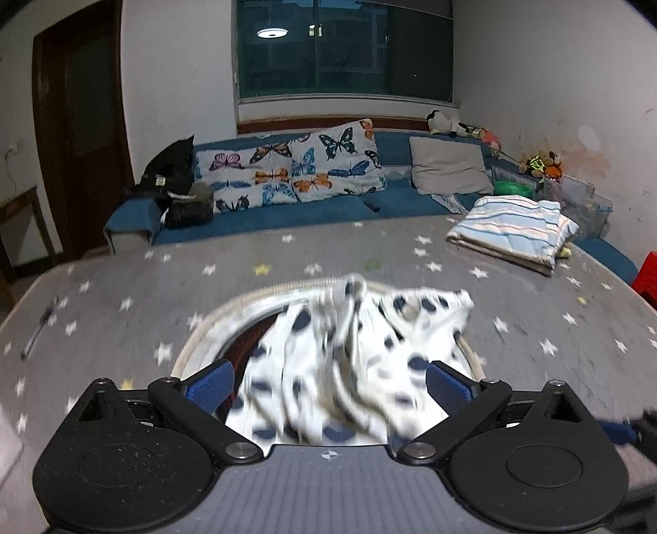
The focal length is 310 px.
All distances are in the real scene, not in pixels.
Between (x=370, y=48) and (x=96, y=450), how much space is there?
3.052 meters

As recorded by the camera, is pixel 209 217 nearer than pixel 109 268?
No

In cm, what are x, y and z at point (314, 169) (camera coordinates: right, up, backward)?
(-10.5, 71.5, -172.9)

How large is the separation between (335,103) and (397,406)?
256.1 centimetres

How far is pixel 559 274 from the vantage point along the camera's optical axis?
16.40 inches

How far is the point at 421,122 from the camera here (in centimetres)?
211.6

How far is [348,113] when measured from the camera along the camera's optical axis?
87.11 inches

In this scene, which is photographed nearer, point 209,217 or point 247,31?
point 209,217

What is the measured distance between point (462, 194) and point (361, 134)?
0.761 m

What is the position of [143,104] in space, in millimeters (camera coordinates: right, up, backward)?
(-1237, 1209, -1453)

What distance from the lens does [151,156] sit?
1664mm

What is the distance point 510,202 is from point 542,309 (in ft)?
0.929

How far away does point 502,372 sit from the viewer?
0.264 metres

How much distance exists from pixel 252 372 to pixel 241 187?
61.40 inches

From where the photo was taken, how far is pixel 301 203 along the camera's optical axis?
64.13 inches

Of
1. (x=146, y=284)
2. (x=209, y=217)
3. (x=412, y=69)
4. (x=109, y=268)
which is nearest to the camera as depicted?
(x=146, y=284)

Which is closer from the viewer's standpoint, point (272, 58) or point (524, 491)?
point (524, 491)

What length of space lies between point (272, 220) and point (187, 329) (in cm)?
116.6

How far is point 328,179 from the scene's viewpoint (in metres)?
1.731

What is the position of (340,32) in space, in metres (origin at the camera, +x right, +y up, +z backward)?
(0.076, 2.247, -1.982)

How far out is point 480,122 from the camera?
221.8 cm

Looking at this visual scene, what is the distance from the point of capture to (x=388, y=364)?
276 millimetres

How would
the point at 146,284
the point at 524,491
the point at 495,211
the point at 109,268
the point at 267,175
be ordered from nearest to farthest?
the point at 524,491, the point at 146,284, the point at 109,268, the point at 495,211, the point at 267,175
